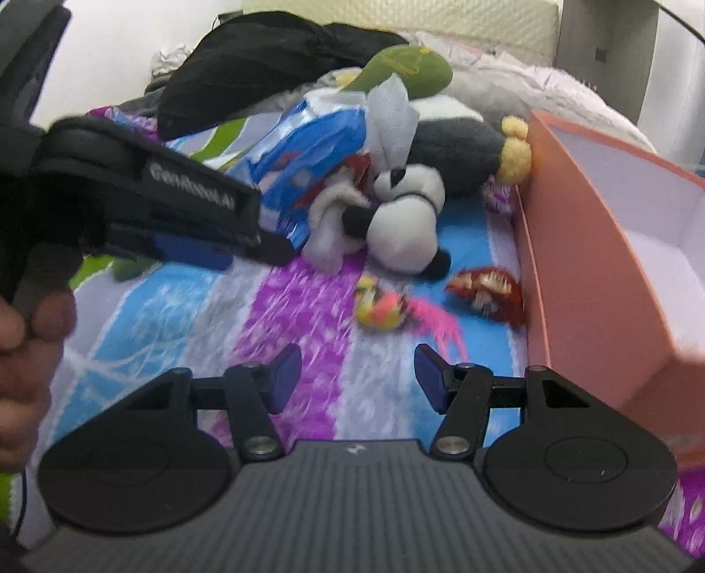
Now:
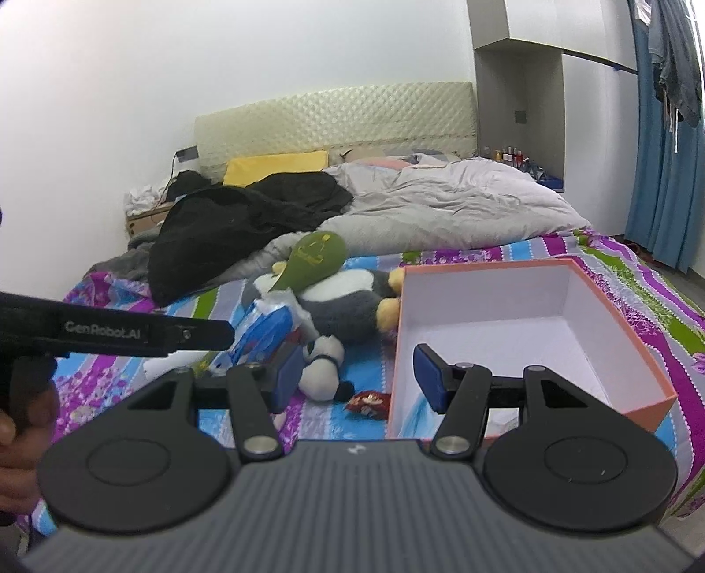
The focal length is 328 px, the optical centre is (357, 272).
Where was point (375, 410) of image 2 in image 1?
[497, 303]
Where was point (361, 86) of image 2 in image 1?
out of view
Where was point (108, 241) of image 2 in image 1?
[127, 99]
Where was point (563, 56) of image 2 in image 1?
[660, 11]
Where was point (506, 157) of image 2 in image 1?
hidden
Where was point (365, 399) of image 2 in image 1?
[483, 279]
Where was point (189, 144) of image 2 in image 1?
[234, 9]
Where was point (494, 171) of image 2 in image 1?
[578, 89]
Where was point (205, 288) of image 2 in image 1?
[228, 120]
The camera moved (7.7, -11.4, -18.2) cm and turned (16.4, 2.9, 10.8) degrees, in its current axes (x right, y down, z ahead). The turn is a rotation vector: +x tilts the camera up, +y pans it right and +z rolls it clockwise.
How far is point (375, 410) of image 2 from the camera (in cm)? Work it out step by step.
Match in image 1: (497, 303)
Lens distortion: too large to triangulate
Depth ≈ 40.0 cm
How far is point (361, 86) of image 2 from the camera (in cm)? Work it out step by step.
Match in image 1: out of view, so can't triangulate
Depth ≈ 178.7 cm
